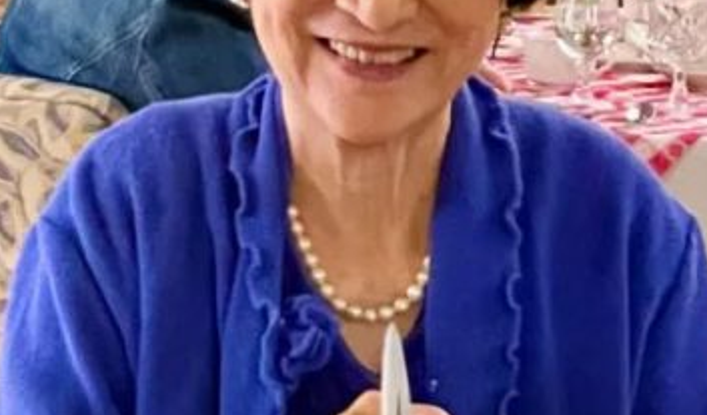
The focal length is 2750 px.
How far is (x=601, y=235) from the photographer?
2.06 m

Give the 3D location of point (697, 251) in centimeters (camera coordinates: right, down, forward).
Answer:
(26, 3, 209)

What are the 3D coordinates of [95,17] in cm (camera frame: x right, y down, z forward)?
(-33, -24, 349)

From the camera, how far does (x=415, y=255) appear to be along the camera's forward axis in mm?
2060

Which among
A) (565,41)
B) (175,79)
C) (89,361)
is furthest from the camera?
(565,41)

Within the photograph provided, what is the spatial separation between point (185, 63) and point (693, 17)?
0.94 meters

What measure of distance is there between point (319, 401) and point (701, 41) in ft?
6.94

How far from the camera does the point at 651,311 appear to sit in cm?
207

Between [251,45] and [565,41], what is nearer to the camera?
[251,45]

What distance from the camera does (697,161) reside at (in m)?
3.59

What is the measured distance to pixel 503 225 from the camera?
204cm

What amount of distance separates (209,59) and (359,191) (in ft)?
4.63

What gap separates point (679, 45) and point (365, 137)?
6.83 ft

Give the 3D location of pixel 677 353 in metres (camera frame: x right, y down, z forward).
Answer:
(0.24, 0.11, 2.06)

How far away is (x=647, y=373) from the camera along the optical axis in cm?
207

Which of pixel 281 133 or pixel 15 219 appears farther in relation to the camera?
pixel 15 219

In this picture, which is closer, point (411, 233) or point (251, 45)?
point (411, 233)

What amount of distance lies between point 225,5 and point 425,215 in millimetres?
1402

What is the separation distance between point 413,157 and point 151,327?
0.25m

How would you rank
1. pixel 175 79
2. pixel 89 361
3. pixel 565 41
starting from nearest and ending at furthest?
pixel 89 361
pixel 175 79
pixel 565 41

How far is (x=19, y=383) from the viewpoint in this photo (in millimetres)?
1921

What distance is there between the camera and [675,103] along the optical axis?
154 inches

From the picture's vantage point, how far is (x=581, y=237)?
2.06 meters
